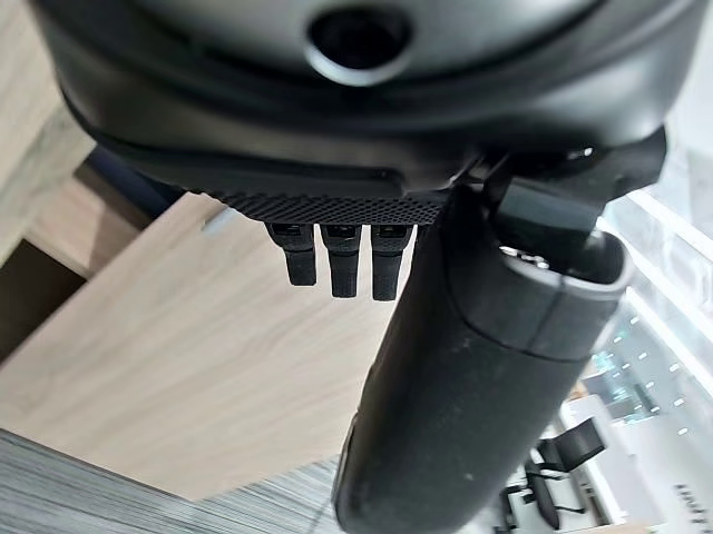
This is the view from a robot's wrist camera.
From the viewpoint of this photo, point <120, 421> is 0.53 m away.
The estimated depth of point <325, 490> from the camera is 1.06 m.
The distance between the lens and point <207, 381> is 0.47 m.
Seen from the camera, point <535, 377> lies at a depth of 0.05 m.
